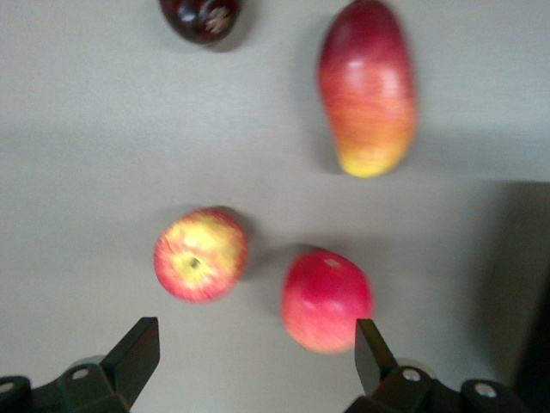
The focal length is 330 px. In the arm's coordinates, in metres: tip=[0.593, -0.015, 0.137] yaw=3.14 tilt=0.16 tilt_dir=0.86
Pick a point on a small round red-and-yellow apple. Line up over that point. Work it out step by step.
Small round red-and-yellow apple: pixel (200, 255)
Spot straight below the gripper: (283, 243)
Error right in the image ≈ -0.057 m
Error up in the image ≈ 0.011 m (as if seen from straight overhead; perspective puts the point's pixel below the landing spot)
Image right, in the arm's axes = (cos(yaw), sin(yaw)) = (cos(3.14), sin(3.14)) = (-1.000, 0.002)
Image up, in the arm's axes = (-sin(yaw), cos(yaw)) = (-0.002, -1.000)
Move = error right × image right + error up × image up = -0.057 × (-1.000, 0.002) + 0.011 × (-0.002, -1.000) = (0.057, -0.011) m
New position = tip + move = (0.593, -0.015) + (0.057, -0.011) = (0.650, -0.026) m
Distance to move = √(0.057² + (-0.011)²) = 0.058 m
Lined up before moving (within 0.02 m)? 0.058 ≥ 0.02, so no
